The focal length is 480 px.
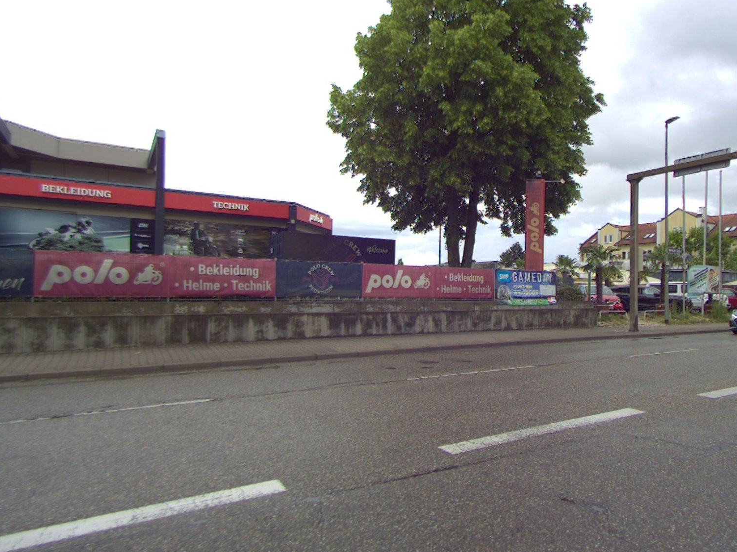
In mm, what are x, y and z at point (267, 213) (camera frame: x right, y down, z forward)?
(-5867, -3575, 29212)

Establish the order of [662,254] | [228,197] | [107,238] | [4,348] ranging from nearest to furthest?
[4,348] < [662,254] < [107,238] < [228,197]

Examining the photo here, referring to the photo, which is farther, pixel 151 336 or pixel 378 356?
pixel 151 336

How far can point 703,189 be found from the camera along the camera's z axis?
23.2 m

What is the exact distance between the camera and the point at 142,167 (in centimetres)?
3408

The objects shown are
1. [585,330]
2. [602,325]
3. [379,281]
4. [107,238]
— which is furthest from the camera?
[107,238]

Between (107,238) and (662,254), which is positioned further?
(107,238)

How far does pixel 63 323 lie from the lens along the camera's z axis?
10.6 m

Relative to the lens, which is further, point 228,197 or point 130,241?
point 228,197

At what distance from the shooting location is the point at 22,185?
24.0m

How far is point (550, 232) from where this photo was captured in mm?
23724

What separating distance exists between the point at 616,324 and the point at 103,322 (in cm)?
1646

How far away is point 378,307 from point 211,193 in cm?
1735

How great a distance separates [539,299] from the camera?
17135mm

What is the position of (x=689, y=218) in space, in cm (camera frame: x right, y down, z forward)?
(5035, -869, 7165)

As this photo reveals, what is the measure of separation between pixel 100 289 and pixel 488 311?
10988mm

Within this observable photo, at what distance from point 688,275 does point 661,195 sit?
503 centimetres

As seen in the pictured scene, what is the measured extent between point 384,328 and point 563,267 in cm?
2460

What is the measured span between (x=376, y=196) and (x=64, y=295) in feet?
46.9

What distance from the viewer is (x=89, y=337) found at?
10.8 meters

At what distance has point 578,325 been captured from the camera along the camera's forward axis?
17045 millimetres

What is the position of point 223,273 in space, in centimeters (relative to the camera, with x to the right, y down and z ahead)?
(-354, -5, 1227)

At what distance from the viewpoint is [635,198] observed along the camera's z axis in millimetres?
16901
